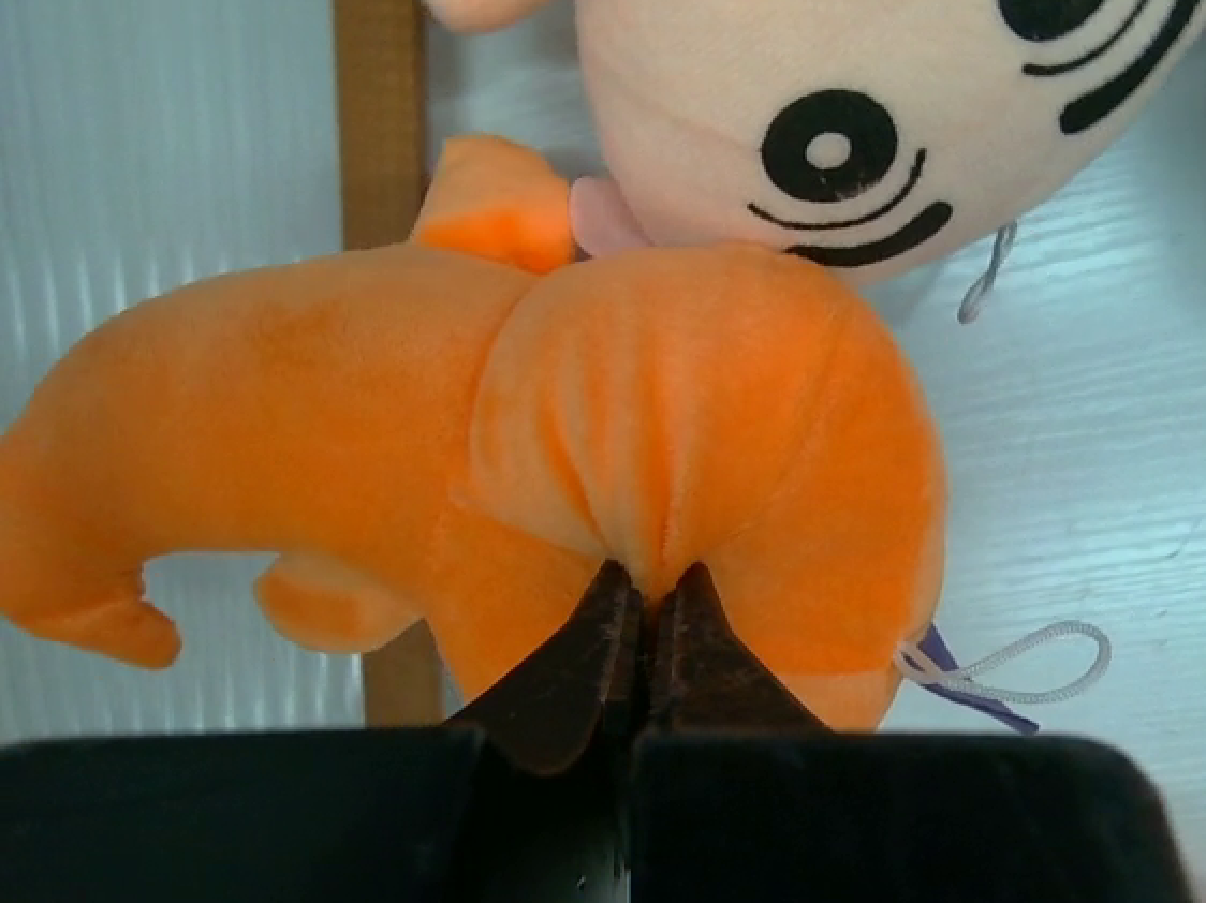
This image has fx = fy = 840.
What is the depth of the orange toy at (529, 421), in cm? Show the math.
True size ≈ 15.9 cm
Opposite edges: (41, 384), (938, 453)
Size in pixels = √((938 - 41)² + (453 - 384)²) = 900 px
Depth = focal length × true size / size in pixels = 840 × 15.9 / 900 = 14.8 cm
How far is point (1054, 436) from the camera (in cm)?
22.2
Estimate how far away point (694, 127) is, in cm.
12.9
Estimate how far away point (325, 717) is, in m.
0.255
